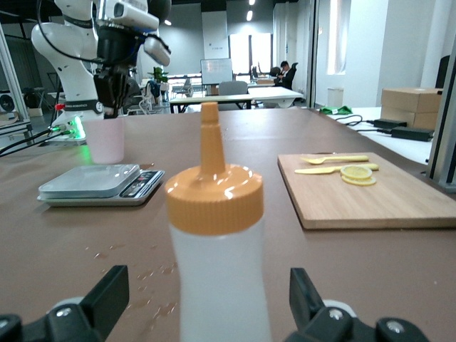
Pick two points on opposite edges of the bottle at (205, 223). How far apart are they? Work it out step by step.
Actual span ≈ 4.8 cm
Opposite edges: (170, 226), (263, 220)
Span in pixels = √((263 - 170)² + (226 - 220)²) = 93 px
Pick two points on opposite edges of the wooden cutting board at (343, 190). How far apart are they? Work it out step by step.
Actual span ≈ 24.4 cm
Opposite edges: (289, 191), (435, 190)
Span in pixels = √((435 - 289)² + (191 - 190)²) = 146 px
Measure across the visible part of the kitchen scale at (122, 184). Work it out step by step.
Actual span ≈ 21.2 cm
Opposite edges: (38, 187), (158, 184)
Span in pixels = √((158 - 38)² + (187 - 184)²) = 120 px
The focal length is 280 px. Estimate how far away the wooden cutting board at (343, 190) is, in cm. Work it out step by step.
Distance from the camera = focal length · actual span / span in pixels = 280 · 24.4 / 146 = 46.8 cm
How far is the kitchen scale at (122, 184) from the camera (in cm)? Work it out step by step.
Distance from the camera = focal length · actual span / span in pixels = 280 · 21.2 / 120 = 49.5 cm
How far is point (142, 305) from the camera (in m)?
0.275
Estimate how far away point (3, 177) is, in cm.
66.6
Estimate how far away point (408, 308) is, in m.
0.258
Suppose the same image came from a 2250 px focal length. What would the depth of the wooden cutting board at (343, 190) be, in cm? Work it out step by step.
Distance from the camera = focal length · actual span / span in pixels = 2250 · 24.4 / 146 = 376.0 cm
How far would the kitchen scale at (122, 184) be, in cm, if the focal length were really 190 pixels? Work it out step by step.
Distance from the camera = focal length · actual span / span in pixels = 190 · 21.2 / 120 = 33.6 cm
